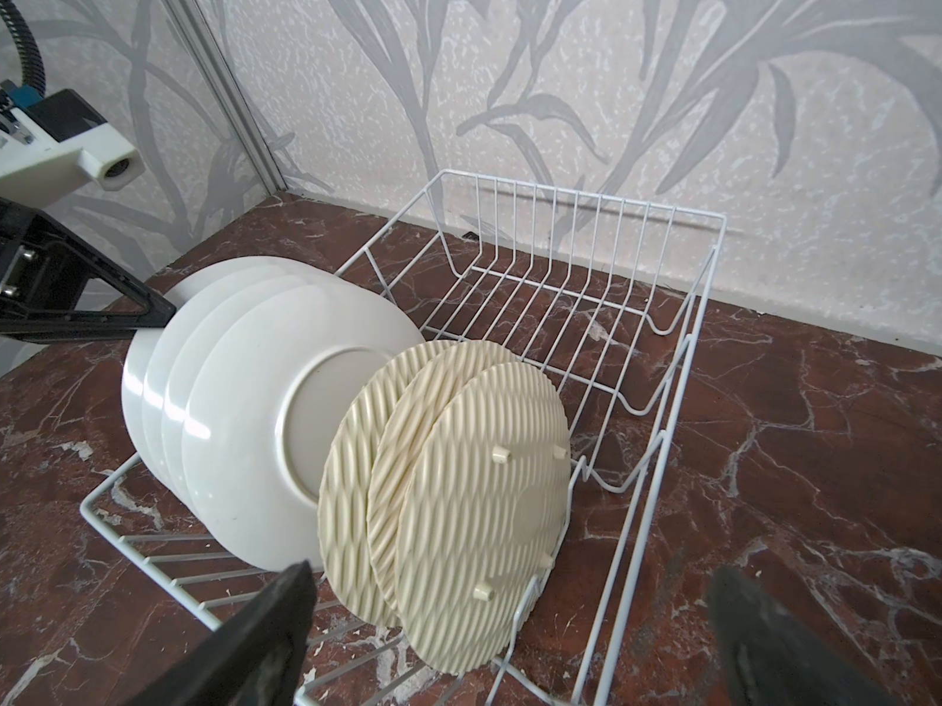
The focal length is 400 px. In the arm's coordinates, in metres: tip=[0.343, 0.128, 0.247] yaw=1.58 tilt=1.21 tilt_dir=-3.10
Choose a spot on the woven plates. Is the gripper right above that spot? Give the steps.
Woven plates: at (474, 489)
Where the gripper would land: (541, 690)
Error right in the picture ≈ -0.026 m
Error up in the picture ≈ 0.065 m
Picture right, in the arm's axes = (cos(yaw), sin(yaw)) = (cos(1.58), sin(1.58)) = (-0.009, 1.000)
Picture up, in the arm's axes = (-sin(yaw), cos(yaw)) = (-1.000, -0.009)
Move = error right × picture right + error up × picture up = -0.026 × (-0.009, 1.000) + 0.065 × (-1.000, -0.009) = (-0.065, -0.027) m
New position = tip + move = (0.343, 0.128) + (-0.065, -0.027) = (0.278, 0.101) m
Length of the move = √((-0.065)² + (-0.027)²) = 0.070 m
Lined up (within 0.02 m)? 0.070 ≥ 0.02, so no
